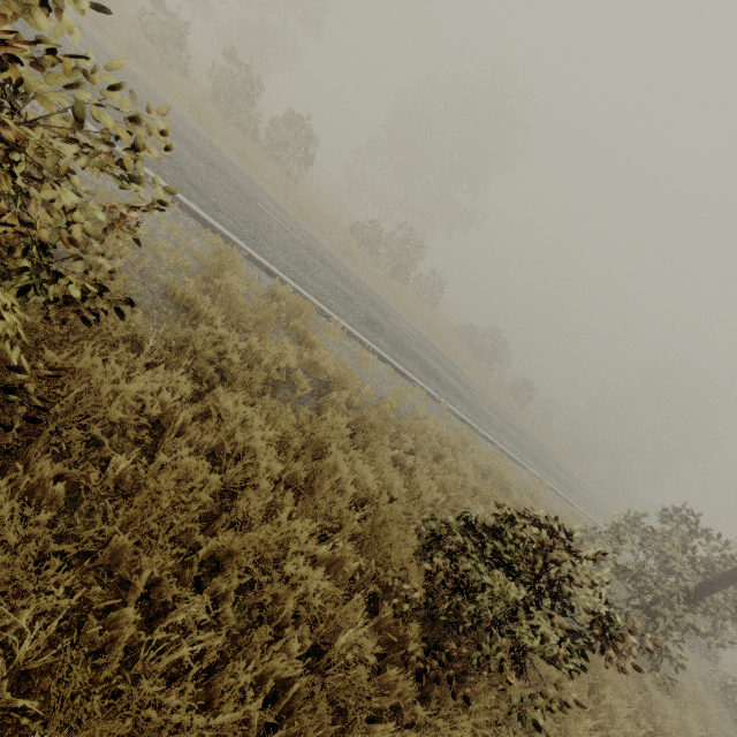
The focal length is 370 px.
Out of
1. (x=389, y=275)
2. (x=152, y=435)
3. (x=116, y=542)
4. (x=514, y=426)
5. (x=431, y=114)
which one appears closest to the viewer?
(x=116, y=542)

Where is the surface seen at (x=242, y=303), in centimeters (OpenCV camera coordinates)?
(-167, -86, 487)

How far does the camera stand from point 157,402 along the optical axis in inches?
126

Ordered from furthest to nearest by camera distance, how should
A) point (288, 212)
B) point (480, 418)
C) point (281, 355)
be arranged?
point (480, 418)
point (288, 212)
point (281, 355)

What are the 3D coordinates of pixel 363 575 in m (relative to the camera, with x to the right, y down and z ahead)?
(-0.06, 2.23, 3.97)

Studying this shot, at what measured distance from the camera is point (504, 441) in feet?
49.2

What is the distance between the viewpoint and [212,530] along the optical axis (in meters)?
3.08

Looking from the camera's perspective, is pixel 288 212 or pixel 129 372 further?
pixel 288 212

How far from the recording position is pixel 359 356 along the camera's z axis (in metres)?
9.00

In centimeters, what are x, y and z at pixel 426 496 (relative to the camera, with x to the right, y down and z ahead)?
(90, 198, 569)

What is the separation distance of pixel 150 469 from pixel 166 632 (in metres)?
1.09

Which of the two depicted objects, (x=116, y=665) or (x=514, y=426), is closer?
(x=116, y=665)

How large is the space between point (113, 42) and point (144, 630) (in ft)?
54.4

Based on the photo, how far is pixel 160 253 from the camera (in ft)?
17.4

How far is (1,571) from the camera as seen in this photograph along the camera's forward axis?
1.96 meters

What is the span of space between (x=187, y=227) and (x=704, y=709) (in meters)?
17.6

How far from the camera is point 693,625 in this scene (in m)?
7.50

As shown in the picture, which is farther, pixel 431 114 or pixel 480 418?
pixel 431 114

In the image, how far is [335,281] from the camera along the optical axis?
11266 mm
